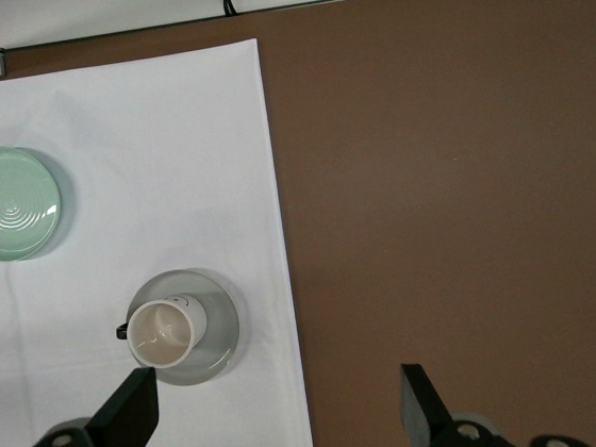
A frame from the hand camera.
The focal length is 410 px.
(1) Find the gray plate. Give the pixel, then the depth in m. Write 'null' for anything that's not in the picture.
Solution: (218,334), 0.659 m
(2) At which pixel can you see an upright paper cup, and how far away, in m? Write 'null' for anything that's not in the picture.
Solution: null
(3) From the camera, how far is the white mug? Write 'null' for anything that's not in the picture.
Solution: 0.666 m
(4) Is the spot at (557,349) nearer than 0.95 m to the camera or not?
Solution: Yes
